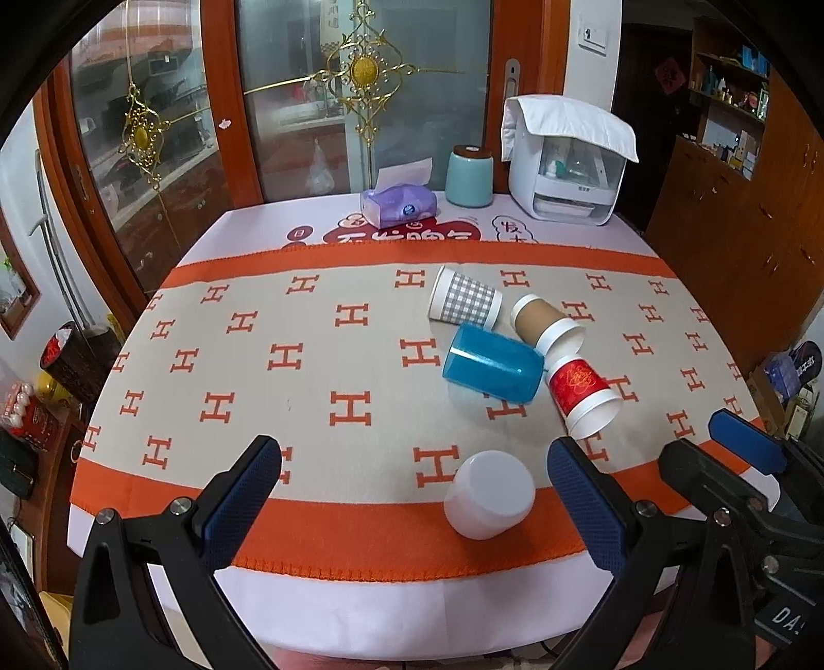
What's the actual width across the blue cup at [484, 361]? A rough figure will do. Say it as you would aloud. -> six centimetres
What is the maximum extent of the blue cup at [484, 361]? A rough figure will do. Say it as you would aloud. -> ten centimetres
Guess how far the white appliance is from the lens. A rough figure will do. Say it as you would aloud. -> fifty-three centimetres
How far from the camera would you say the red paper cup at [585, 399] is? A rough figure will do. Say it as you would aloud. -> twenty-eight centimetres
